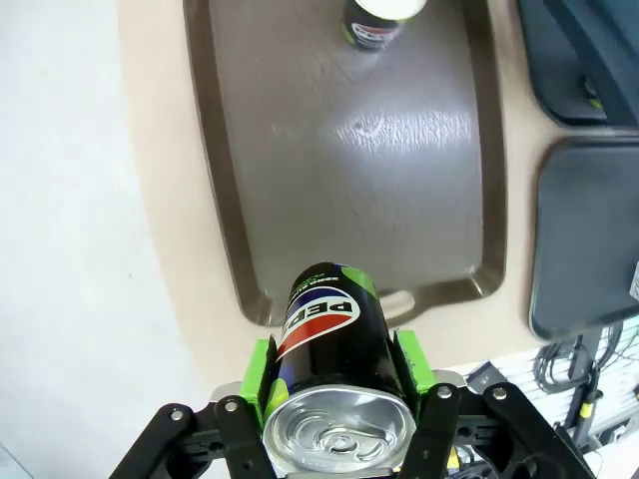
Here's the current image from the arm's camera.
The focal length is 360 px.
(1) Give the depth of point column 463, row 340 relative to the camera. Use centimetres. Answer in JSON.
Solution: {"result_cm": 41.5}
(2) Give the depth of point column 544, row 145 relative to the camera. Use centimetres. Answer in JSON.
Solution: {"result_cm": 33.1}
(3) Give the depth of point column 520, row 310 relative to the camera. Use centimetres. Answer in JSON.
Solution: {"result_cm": 40.1}
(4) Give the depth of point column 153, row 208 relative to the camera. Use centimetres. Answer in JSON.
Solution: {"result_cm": 36.2}
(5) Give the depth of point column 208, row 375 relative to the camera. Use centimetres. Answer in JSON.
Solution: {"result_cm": 44.1}
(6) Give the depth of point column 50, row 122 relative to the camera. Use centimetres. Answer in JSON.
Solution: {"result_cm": 32.8}
